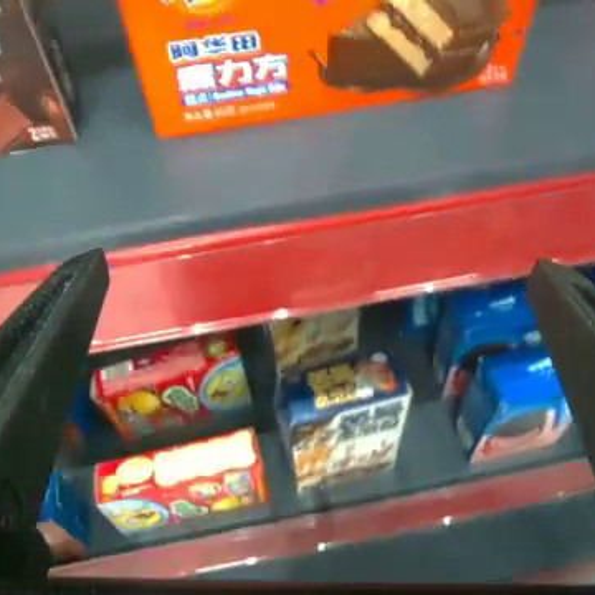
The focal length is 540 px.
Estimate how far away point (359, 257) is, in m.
0.216
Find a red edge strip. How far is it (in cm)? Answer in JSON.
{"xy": [445, 242], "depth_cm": 21.7}
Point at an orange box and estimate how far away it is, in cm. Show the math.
Pixel: (247, 63)
Endpoints: (138, 68), (516, 68)
Size in pixels = 516 - 138 = 378 px
Physical size ~ 16.2 cm
Depth = focal length * physical size / size in pixels = 540 * 16.2 / 378 = 23.1 cm
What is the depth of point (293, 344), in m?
0.584
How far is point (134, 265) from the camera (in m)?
0.205
